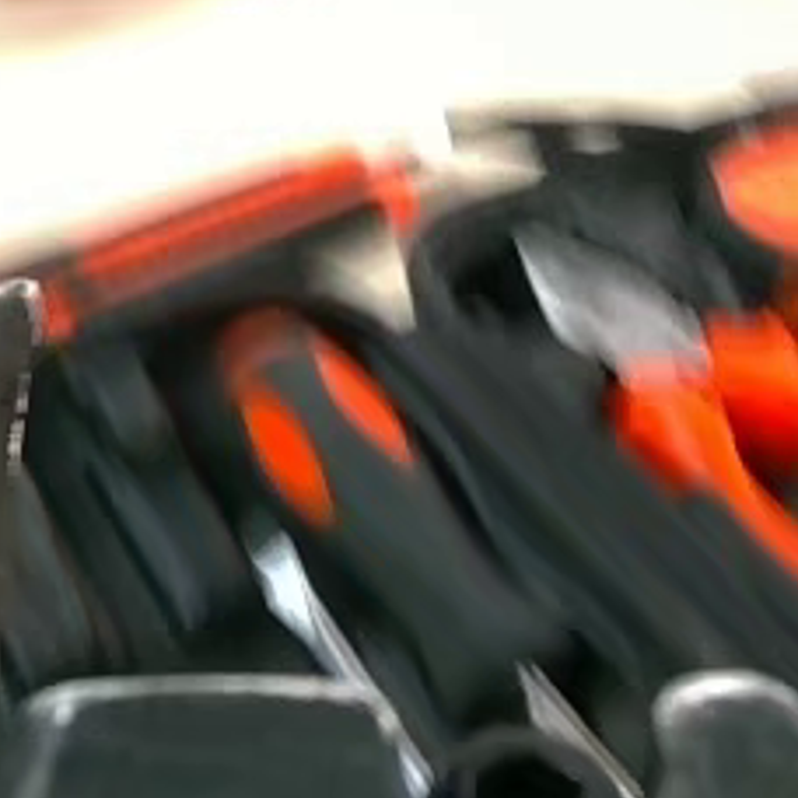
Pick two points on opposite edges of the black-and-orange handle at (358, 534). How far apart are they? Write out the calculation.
Real span ≈ 2.4 cm
Edge pixels: (318, 565), (432, 478)
Span in pixels = √((432 - 318)² + (565 - 478)²) = 143 px
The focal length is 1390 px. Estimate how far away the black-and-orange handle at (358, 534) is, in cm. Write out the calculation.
Distance from the camera = focal length · real span / span in pixels = 1390 · 2.4 / 143 = 23.3 cm
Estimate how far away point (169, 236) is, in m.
0.314
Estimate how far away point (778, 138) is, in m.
0.322
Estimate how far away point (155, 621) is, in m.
0.228
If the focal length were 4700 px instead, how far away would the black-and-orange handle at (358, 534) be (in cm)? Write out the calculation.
Distance from the camera = focal length · real span / span in pixels = 4700 · 2.4 / 143 = 78.9 cm
